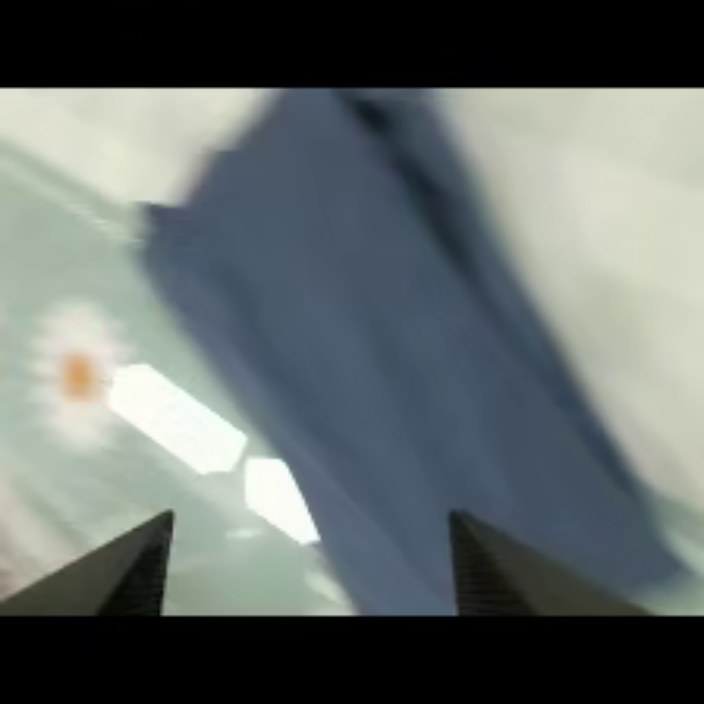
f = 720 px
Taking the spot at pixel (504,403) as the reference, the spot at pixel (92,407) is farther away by 23.1 cm.
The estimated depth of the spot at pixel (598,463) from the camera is 32.4 cm.
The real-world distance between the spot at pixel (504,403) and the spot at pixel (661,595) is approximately 10.8 cm.
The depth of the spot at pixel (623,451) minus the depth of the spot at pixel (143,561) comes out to 14.9 cm.
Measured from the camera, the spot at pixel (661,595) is 31.9 cm away.
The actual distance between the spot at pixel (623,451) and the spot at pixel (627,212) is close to 10.2 cm.
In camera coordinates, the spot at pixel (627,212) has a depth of 29.3 cm.
